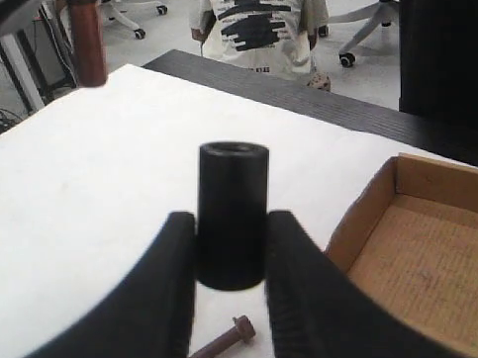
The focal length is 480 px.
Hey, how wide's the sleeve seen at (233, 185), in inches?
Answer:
0.7 inches.
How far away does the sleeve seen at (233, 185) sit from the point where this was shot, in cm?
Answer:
11.3 centimeters.
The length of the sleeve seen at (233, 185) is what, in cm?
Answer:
3.5 centimeters.
